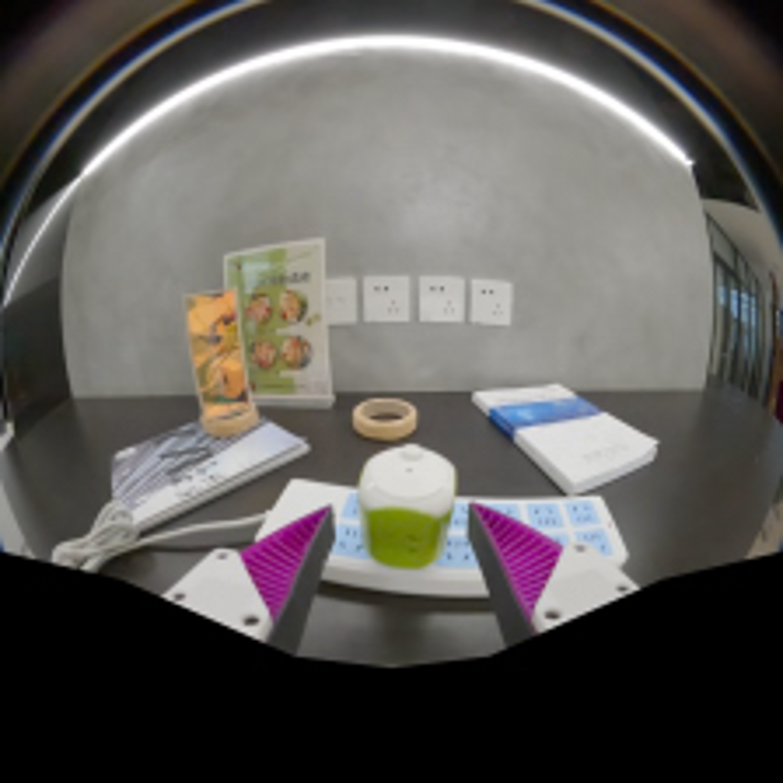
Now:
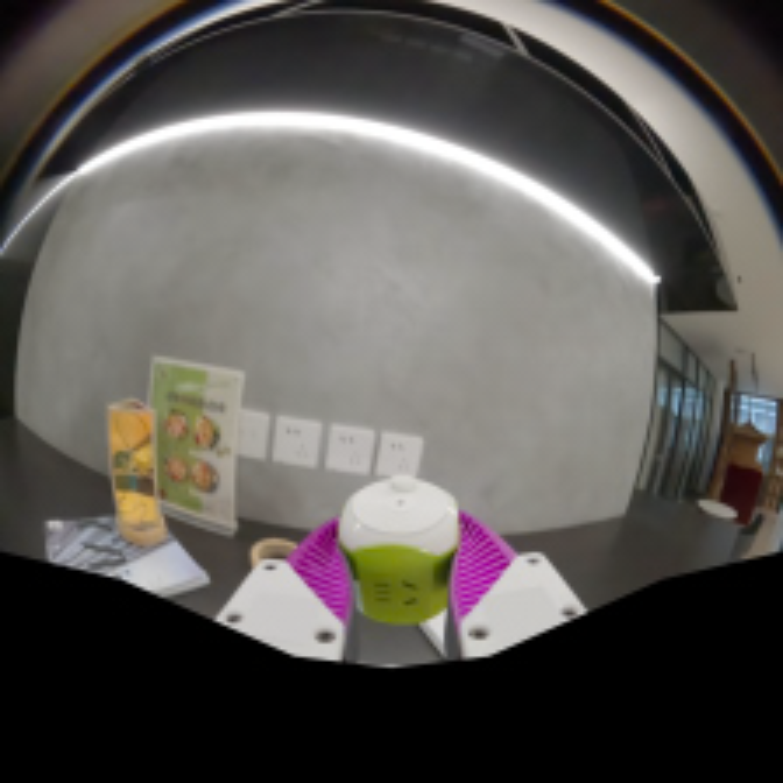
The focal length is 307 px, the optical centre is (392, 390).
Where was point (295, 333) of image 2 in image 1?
[367, 200]
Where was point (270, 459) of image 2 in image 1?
[362, 321]
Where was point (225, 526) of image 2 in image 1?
[322, 399]
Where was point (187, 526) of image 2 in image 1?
[280, 408]
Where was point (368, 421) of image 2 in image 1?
[456, 270]
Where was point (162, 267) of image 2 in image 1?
[217, 183]
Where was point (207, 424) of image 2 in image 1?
[293, 297]
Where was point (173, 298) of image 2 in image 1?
[235, 203]
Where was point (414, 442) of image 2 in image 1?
[504, 287]
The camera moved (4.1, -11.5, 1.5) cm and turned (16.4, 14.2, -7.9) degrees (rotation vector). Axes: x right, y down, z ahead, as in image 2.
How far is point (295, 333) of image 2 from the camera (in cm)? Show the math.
Same point in image 1: (367, 200)
Lens distortion: too large to triangulate
Depth ≈ 54.9 cm
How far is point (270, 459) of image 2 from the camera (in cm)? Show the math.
Same point in image 1: (362, 321)
Lens distortion: too large to triangulate
Depth ≈ 54.7 cm
